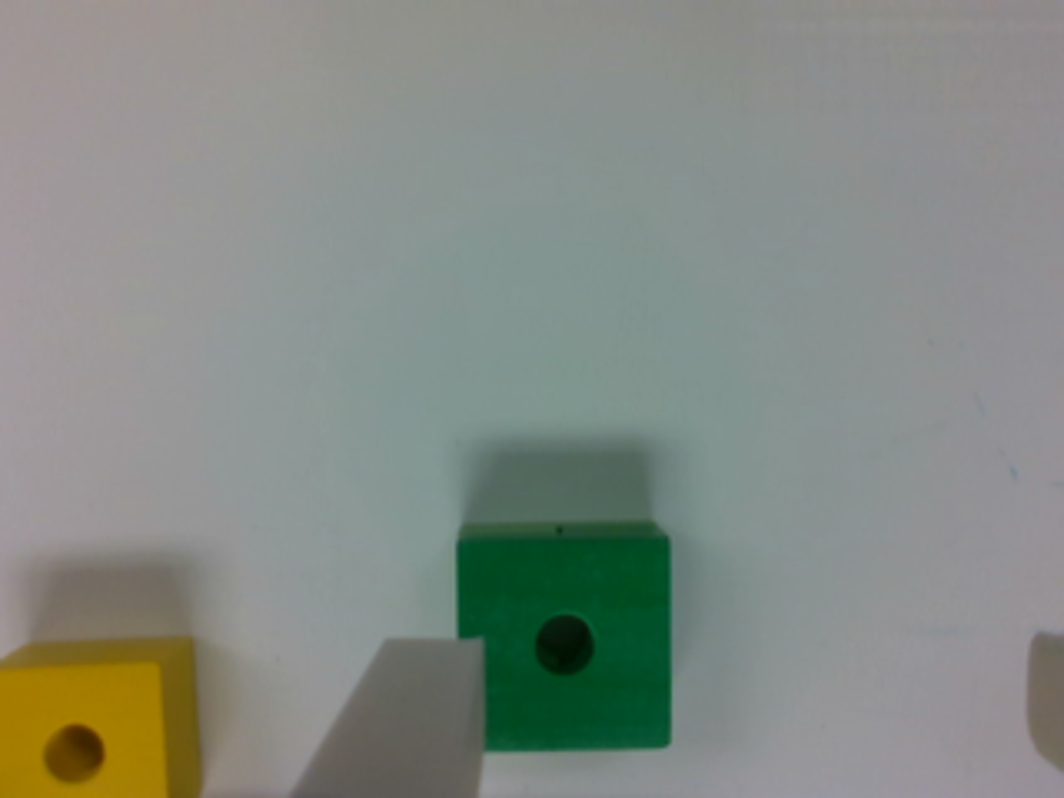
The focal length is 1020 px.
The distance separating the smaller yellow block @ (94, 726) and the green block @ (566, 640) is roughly 12.7 centimetres.
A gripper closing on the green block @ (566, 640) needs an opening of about 5.5 centimetres.
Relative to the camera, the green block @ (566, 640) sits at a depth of 28.3 centimetres.
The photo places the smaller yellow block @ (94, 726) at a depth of 27.2 centimetres.
